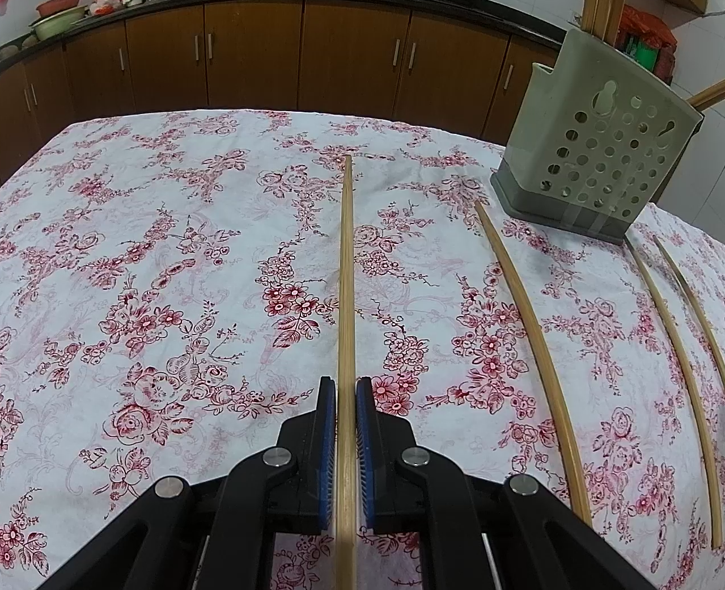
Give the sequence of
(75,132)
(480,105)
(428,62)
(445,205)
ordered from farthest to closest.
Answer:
(480,105) → (428,62) → (75,132) → (445,205)

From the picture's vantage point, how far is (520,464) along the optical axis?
12.0 cm

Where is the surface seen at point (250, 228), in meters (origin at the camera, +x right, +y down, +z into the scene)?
(-0.062, -0.037, 0.184)

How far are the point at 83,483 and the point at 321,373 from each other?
0.357 ft

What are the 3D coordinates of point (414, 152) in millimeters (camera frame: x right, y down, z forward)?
(44, -118, 272)

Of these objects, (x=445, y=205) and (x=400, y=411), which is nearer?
(x=400, y=411)

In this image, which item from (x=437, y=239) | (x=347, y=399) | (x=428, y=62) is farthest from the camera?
(x=428, y=62)

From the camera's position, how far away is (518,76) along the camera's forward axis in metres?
1.075

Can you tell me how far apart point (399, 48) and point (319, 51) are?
291 mm

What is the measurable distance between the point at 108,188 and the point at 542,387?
0.982 feet

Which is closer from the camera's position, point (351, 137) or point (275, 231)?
point (275, 231)

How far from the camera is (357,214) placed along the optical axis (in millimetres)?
205

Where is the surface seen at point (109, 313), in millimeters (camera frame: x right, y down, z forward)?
(-120, 8, 135)

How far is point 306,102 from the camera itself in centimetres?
121.6

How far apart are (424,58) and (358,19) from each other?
283mm

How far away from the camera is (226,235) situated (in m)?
0.178

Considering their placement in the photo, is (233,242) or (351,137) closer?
(233,242)

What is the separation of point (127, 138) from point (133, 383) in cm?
25.8

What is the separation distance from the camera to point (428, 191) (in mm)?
235

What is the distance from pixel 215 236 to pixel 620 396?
239mm

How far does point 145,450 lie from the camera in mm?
102

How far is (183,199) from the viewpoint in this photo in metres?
0.195

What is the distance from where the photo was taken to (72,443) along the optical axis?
0.306 ft
